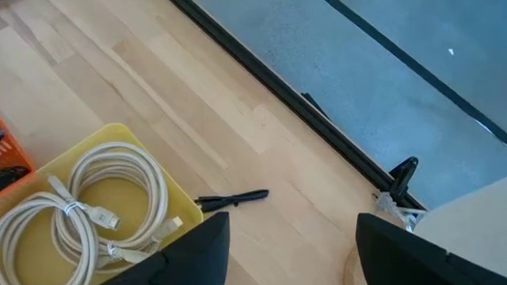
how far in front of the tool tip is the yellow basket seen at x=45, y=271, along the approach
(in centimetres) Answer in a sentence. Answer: Along the gripper's pointing direction, the yellow basket seen at x=45, y=271 lies ahead of the fingertips by 23 cm.
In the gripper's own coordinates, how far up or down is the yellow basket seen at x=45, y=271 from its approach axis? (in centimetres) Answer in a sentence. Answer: In the gripper's own frame, the vertical correction needed to align with the yellow basket seen at x=45, y=271 is 20 cm down.
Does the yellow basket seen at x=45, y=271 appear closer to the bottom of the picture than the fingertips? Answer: Yes.
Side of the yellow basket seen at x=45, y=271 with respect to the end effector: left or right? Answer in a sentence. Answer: To reach the yellow basket seen at x=45, y=271, the hand has to go left.
